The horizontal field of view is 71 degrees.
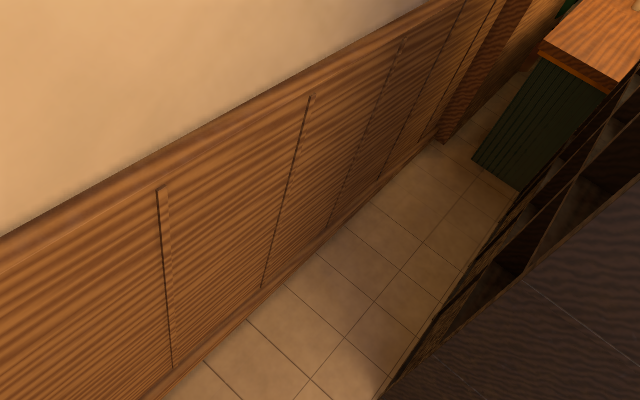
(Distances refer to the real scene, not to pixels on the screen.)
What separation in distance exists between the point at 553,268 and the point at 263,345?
1676mm

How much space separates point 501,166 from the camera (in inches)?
146.91

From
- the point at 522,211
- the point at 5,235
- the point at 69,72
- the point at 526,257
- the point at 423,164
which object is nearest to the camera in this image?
the point at 69,72

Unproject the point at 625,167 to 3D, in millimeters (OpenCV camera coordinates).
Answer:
(1111, -118, 1631)

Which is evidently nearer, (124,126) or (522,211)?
(124,126)

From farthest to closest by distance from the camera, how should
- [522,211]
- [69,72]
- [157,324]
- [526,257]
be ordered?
[522,211] → [526,257] → [157,324] → [69,72]

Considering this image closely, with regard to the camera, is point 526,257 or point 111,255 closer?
point 111,255

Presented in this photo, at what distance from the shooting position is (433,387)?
6.559ft

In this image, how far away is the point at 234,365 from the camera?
2.39 meters

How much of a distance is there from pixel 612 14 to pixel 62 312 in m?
4.19

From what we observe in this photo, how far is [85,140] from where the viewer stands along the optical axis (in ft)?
3.14

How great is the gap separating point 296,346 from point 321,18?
5.881 ft

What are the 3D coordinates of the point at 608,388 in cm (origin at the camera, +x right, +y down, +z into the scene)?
(88.8, 58.0, 138.0)

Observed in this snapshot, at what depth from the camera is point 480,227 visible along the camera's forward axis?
3.41 meters

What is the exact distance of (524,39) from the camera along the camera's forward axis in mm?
3769

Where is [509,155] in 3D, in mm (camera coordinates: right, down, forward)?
(1535, -361, 3634)

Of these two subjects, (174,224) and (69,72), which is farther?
(174,224)

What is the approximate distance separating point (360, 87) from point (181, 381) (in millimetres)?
1695

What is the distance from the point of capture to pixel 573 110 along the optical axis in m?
3.15

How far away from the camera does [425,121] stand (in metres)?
3.39

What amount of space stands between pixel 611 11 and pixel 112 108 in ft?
13.20

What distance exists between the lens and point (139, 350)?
1721 mm

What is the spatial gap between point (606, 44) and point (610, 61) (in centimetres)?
23.9
